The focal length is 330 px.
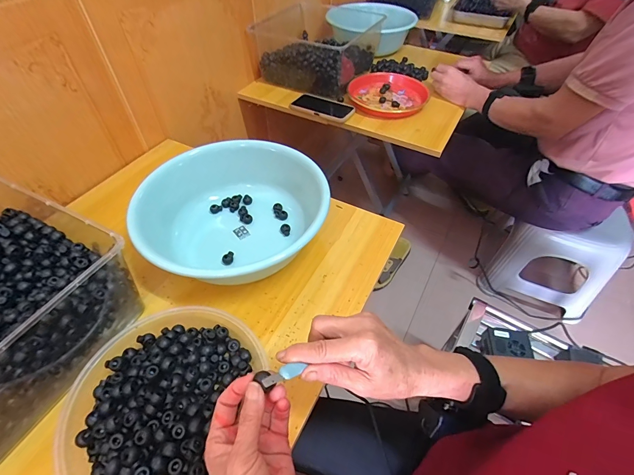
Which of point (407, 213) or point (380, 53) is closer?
point (380, 53)

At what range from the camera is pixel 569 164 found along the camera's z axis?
0.72 metres

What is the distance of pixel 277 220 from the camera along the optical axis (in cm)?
59.6

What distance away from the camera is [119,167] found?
698 mm

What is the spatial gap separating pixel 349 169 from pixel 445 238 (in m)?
0.46

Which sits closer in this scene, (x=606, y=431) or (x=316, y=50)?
(x=606, y=431)

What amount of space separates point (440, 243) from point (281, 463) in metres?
1.08

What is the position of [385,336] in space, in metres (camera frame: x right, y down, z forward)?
(0.063, 0.090, 0.298)

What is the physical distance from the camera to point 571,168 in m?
0.73

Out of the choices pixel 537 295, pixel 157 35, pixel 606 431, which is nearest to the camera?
pixel 606 431

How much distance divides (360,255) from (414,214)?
0.79 metres

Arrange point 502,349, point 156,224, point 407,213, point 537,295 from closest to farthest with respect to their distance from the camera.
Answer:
point 156,224
point 502,349
point 537,295
point 407,213

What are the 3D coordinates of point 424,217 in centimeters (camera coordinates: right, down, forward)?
(41.1, -7.5, 125.4)

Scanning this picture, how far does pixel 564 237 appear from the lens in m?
0.84

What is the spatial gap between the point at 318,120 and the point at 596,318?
59.59 inches

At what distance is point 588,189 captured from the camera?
0.74m

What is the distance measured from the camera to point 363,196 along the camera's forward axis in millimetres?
1428

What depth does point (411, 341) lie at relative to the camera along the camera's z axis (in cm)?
95.0

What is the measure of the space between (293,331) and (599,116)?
71.4cm

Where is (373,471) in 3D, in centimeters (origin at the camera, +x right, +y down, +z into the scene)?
(7.0, 29.3, 40.9)

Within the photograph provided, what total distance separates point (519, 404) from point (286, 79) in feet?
2.91

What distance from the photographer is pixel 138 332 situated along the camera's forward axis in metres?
0.43
